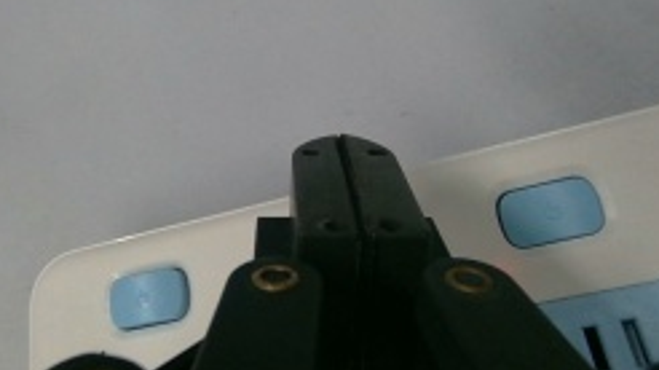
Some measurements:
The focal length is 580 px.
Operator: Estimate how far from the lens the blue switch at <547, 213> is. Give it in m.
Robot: Approximately 0.107 meters
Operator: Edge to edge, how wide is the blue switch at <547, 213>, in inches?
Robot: Approximately 0.4 inches
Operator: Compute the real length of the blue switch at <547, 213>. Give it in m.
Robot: Approximately 0.017 meters
